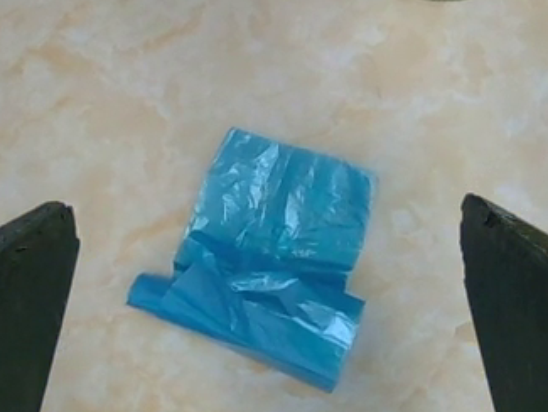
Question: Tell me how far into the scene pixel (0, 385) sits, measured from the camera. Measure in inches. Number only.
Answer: 4

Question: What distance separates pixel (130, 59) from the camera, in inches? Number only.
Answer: 19

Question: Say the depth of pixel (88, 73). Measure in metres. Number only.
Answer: 0.50

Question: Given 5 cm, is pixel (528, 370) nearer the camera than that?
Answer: No

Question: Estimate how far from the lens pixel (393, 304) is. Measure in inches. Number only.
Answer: 16

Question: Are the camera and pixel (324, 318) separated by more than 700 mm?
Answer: No

